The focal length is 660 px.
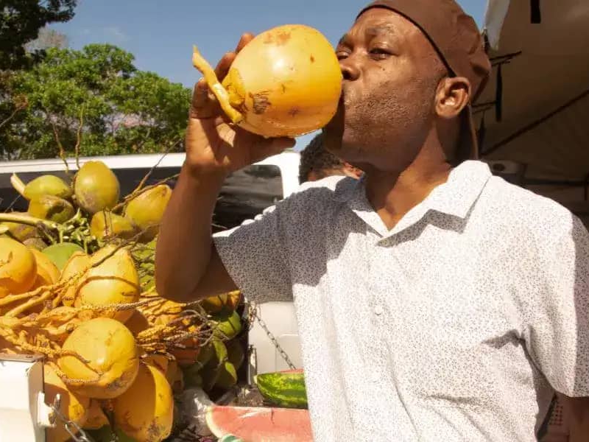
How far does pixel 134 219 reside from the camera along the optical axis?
126 inches

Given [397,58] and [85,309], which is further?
[85,309]

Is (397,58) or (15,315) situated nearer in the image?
(397,58)

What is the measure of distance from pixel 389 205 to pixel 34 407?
3.53 ft

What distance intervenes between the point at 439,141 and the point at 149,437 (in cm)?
160

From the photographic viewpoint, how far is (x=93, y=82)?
1634 cm

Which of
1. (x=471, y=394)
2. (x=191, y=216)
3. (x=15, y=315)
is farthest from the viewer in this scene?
(x=15, y=315)

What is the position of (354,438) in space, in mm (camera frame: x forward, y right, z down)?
(1345, 123, 444)

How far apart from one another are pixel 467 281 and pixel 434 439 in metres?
0.31

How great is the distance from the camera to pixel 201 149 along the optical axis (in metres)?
1.41

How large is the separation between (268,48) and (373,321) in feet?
1.94

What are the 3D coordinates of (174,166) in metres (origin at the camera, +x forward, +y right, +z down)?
(4.86, -0.88, -0.40)

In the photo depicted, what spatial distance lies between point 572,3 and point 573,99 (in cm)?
193

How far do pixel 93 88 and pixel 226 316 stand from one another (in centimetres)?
1439

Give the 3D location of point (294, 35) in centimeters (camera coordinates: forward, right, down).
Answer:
(130, 0, -37)

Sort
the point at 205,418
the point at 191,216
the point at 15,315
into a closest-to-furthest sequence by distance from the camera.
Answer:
the point at 191,216 → the point at 15,315 → the point at 205,418

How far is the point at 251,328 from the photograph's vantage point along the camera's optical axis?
3.96m

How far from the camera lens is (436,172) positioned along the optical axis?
1.45 metres

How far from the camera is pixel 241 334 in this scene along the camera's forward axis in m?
4.00

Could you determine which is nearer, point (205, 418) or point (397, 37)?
point (397, 37)

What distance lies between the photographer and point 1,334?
211cm

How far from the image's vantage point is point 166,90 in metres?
16.4

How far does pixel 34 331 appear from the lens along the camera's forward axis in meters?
2.20
